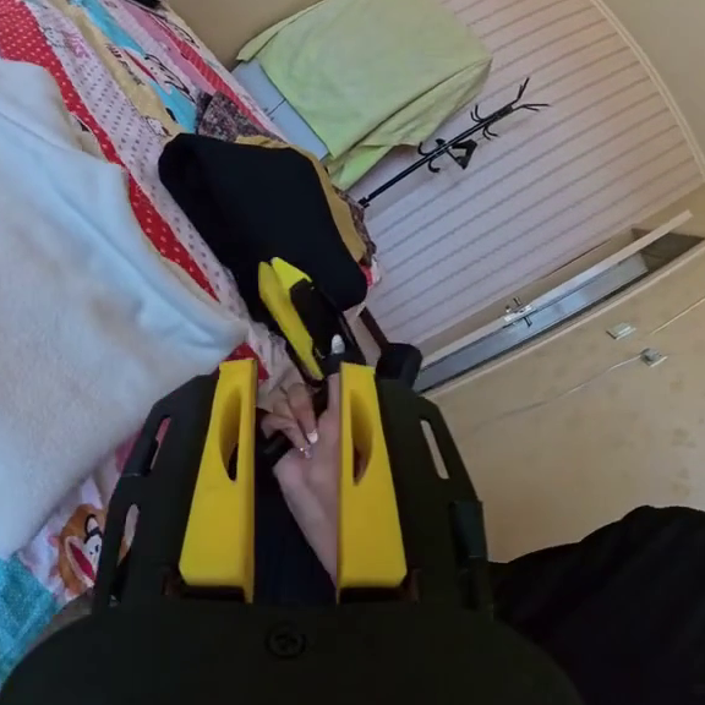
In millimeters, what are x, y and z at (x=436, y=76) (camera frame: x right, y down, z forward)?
(589, -1749, 1787)

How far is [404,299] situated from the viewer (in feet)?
9.20

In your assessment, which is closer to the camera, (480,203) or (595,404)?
(595,404)

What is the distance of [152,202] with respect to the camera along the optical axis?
1.280 ft

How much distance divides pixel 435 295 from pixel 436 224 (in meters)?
0.56

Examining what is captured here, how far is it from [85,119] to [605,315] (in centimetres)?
205.7

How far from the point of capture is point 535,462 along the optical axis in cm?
102.8

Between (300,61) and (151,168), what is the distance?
2.05 metres

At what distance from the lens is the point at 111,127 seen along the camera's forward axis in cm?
38.6

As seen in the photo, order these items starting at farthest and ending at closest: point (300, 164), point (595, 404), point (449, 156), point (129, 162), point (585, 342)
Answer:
1. point (449, 156)
2. point (585, 342)
3. point (595, 404)
4. point (300, 164)
5. point (129, 162)

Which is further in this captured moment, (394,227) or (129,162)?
(394,227)

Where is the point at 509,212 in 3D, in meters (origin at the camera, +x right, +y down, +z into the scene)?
(1.186, -1.036, 2.344)

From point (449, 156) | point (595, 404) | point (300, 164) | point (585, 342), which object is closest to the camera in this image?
point (300, 164)

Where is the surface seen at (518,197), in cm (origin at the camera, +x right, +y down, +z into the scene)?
(124.2, -113.4, 228.1)

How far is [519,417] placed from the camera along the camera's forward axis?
1292mm

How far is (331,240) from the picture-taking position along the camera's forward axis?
20.62 inches

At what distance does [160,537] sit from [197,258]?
42.1 centimetres

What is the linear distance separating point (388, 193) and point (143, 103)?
217.8 centimetres

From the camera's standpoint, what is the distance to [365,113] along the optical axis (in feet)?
6.07

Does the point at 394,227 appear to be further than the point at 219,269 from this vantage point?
Yes

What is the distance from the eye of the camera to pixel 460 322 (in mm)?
2780

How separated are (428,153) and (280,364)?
2.20 metres

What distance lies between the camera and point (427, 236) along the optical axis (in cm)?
254.9
